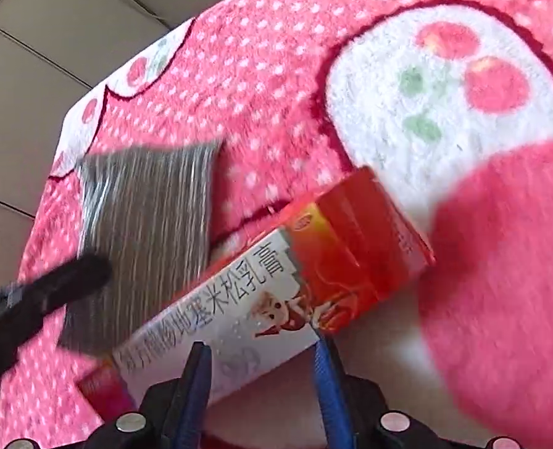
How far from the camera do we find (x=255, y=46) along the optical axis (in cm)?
23.5

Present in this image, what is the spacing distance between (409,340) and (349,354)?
0.023 m

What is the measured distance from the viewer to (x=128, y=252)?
0.593 ft

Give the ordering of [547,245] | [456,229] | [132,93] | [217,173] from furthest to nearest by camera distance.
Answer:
[132,93] → [217,173] → [456,229] → [547,245]

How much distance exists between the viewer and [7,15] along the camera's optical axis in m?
0.614

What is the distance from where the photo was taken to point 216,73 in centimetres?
24.9

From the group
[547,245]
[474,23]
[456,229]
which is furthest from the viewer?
[474,23]

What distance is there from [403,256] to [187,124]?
17.9 centimetres

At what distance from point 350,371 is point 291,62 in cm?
16.9

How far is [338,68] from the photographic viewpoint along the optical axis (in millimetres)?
187

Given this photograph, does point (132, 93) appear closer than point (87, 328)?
No

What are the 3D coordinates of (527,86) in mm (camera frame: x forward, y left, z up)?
(125, -104, 59)

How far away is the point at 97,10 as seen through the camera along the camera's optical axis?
0.836m

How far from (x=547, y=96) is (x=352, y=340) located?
12.6cm

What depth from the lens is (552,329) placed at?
3.63 inches

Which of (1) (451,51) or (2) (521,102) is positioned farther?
(1) (451,51)

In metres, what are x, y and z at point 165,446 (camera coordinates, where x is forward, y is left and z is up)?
(0.070, 0.024, -0.048)

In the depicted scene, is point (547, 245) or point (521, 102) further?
point (521, 102)

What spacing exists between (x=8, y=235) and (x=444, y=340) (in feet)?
2.539

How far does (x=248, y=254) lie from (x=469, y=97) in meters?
0.112

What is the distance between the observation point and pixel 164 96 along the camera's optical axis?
0.914 ft

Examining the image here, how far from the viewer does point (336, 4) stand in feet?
0.675

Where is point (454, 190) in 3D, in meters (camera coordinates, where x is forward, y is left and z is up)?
(0.130, -0.066, 0.013)
